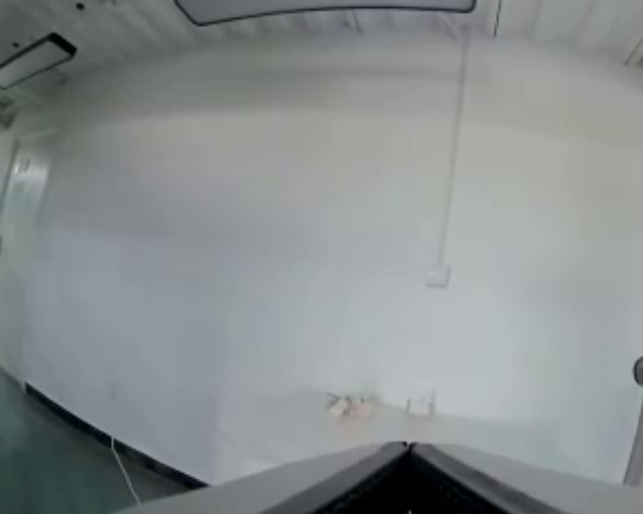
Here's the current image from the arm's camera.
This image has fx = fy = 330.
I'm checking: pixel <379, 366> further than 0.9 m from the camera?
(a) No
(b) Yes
(b)
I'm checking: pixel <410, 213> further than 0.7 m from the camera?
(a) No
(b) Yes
(b)
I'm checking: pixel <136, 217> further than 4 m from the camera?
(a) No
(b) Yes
(a)
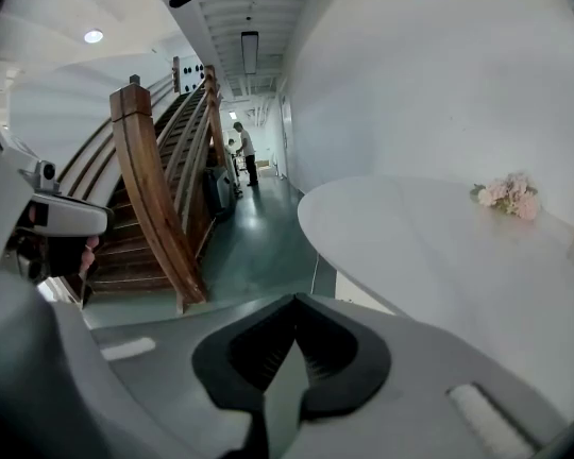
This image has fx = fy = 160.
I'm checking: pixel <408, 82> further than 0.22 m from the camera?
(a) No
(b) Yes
(b)
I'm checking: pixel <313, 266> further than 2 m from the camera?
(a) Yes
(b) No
(b)
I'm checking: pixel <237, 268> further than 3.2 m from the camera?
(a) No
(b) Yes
(a)
